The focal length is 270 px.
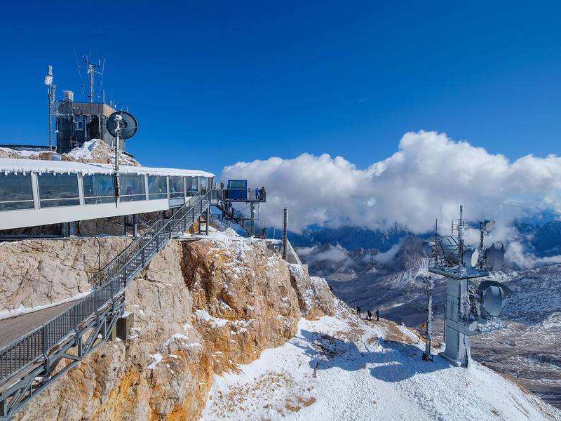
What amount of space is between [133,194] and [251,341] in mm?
15851

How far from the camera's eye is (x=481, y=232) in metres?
28.2

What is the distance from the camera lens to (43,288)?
559 inches

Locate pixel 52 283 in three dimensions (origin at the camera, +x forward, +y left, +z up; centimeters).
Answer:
(1462, 1217, -390)

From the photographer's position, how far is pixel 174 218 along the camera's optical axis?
77.6 ft

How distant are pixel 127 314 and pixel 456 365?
1199 inches

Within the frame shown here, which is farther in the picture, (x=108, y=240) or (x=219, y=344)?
(x=219, y=344)

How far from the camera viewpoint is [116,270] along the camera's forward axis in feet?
56.5

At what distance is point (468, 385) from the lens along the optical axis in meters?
24.2

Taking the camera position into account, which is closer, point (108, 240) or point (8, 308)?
point (8, 308)

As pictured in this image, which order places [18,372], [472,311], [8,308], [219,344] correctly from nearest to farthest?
[18,372] → [8,308] → [219,344] → [472,311]

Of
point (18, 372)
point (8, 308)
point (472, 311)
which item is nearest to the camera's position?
point (18, 372)

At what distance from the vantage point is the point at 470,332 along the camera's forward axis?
26598mm

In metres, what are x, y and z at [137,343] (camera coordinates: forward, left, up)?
(16.06, 8.46, -7.86)

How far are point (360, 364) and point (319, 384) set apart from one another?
6.02 meters

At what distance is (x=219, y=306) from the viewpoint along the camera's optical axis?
2336cm

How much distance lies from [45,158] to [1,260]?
15131mm

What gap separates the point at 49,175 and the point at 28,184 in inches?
41.0

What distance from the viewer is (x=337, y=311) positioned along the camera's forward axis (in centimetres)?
3928

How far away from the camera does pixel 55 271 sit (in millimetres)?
15021

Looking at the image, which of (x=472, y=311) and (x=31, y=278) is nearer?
(x=31, y=278)

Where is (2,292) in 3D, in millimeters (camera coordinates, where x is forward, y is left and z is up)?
(13198, 13397, -3952)

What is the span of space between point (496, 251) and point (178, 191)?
32191 millimetres
